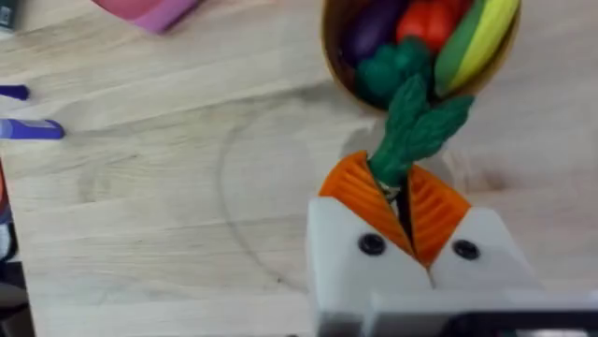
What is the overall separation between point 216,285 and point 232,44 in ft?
0.947

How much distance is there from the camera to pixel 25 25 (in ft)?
1.567

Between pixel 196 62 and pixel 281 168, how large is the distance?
0.171 meters

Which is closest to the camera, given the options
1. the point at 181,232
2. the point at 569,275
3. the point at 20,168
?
the point at 569,275

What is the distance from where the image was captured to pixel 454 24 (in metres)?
0.262

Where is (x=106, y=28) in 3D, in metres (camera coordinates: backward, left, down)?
(-0.450, 0.251, -0.190)

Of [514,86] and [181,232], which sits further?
[181,232]

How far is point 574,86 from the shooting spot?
1.088ft

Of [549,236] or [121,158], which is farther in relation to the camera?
[121,158]

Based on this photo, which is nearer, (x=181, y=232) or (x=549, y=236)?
(x=549, y=236)

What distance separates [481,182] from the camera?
34.8 centimetres

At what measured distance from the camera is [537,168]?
33.8cm

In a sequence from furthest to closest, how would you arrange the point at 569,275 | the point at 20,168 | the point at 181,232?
the point at 20,168, the point at 181,232, the point at 569,275

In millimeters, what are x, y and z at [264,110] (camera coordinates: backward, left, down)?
(-401, 37, -72)

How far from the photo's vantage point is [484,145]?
349 mm

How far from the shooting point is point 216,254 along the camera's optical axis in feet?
1.334

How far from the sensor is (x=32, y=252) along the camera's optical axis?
18.25 inches

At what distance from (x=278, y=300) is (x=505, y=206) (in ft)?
0.853

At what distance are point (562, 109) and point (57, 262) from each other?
0.620 m

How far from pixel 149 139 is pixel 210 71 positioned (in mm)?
117

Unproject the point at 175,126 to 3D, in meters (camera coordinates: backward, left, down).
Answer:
(-0.425, 0.151, -0.056)

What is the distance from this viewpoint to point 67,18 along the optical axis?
0.465 m

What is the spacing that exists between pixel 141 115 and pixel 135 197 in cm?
10.4
